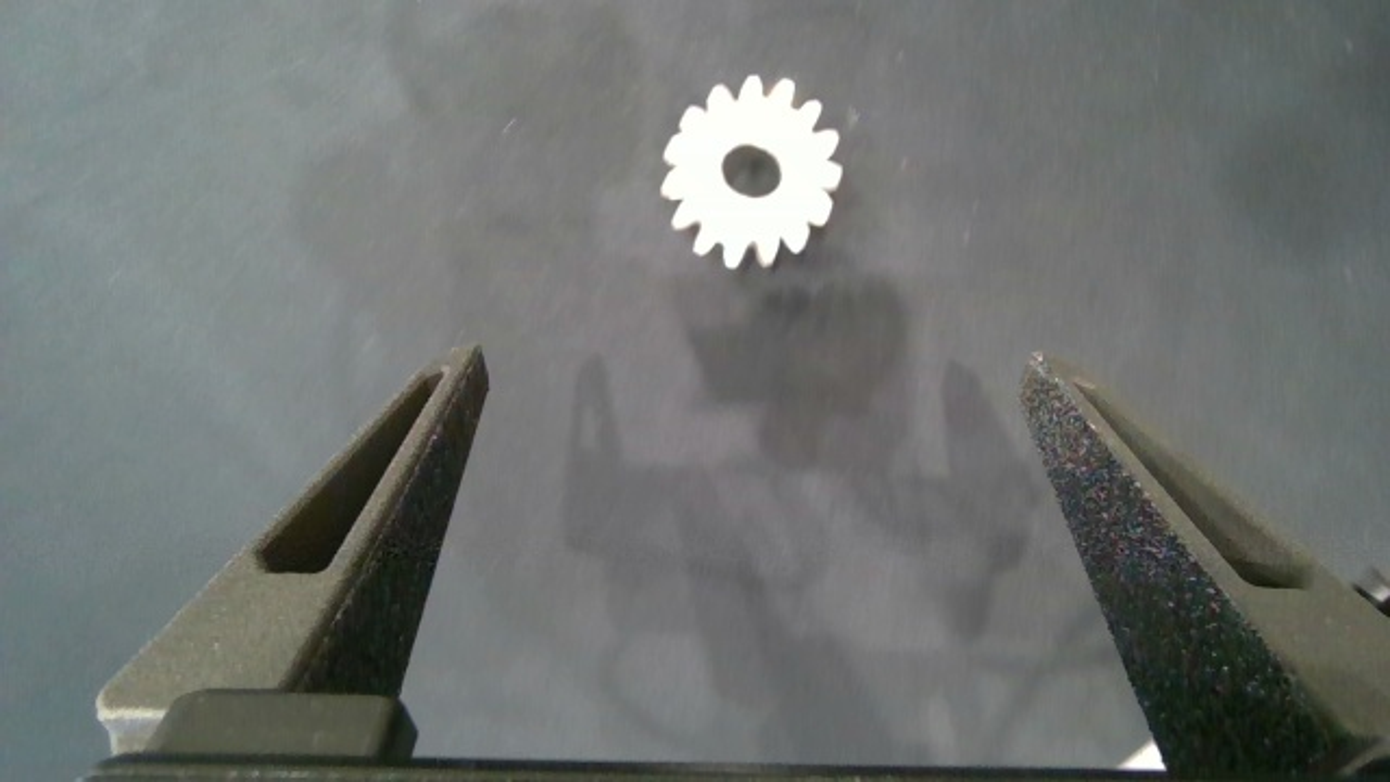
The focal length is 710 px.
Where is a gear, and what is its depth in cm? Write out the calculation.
Position in the image: (750, 140)
Endpoints: (695, 238), (811, 100)
Apparent size = sqrt((811 - 695)^2 + (238 - 100)^2) = 180 px
Physical size ≈ 4.3 cm
Depth = focal length * physical size / apparent size = 710 * 4.3 / 180 = 17.0 cm
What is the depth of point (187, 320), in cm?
20.7
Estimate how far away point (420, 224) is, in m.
0.199
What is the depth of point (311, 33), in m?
0.194
